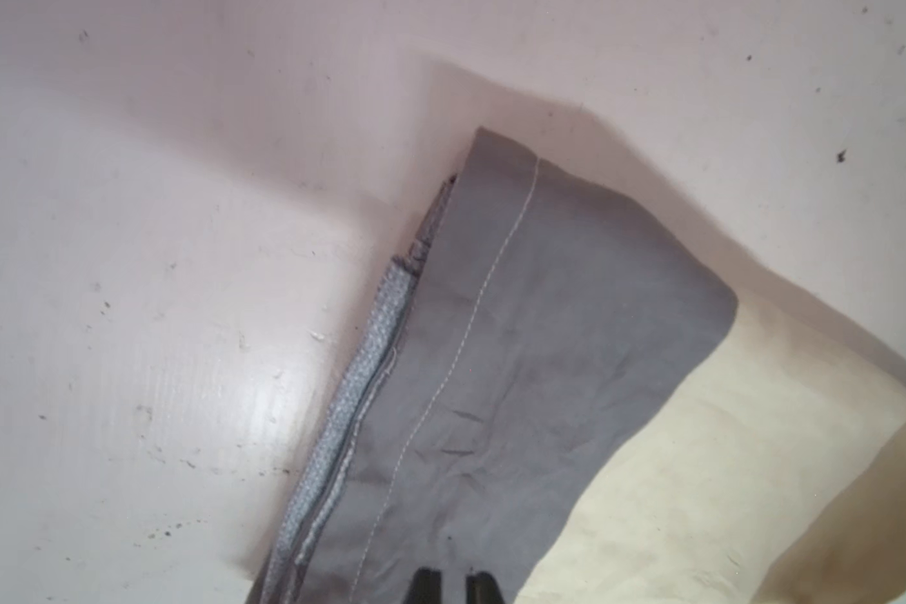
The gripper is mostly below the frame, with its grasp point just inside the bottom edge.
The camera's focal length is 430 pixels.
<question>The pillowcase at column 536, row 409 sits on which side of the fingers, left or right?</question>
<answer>Right.</answer>
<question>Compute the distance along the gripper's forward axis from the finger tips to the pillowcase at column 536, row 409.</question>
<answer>6.8 cm.</answer>
